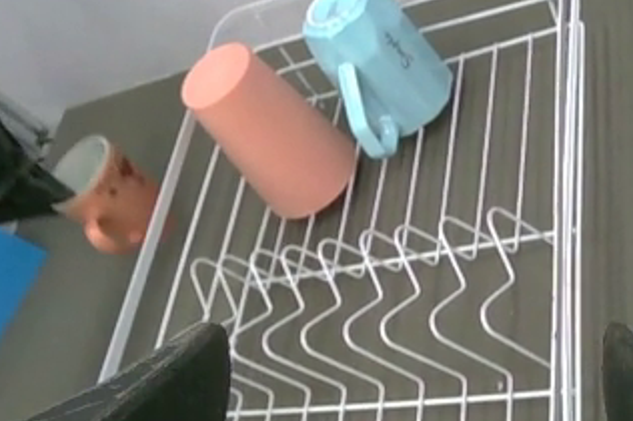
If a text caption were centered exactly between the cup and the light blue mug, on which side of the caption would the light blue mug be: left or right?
Right
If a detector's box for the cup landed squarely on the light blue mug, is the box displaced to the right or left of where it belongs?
Right
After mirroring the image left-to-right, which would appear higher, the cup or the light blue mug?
The light blue mug
